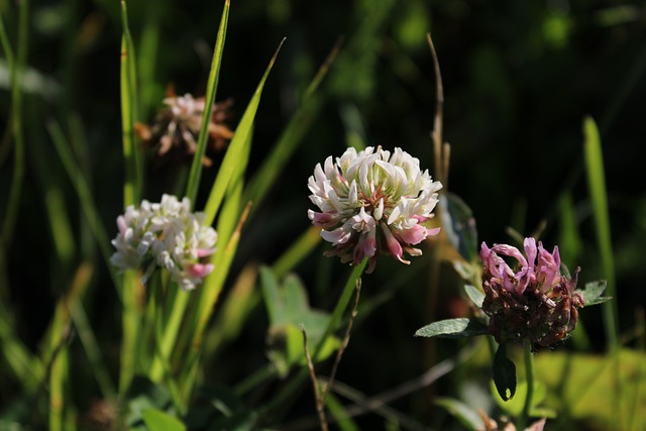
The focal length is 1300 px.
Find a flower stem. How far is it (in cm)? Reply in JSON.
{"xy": [319, 345], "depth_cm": 22.5}
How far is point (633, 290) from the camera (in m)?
0.329
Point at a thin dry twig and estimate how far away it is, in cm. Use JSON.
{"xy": [438, 120], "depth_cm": 24.4}
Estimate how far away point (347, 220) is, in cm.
19.5
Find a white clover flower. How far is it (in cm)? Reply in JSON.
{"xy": [372, 204], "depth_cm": 19.6}
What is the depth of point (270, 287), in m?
0.255
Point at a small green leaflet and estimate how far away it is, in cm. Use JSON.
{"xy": [453, 329], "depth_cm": 19.6}
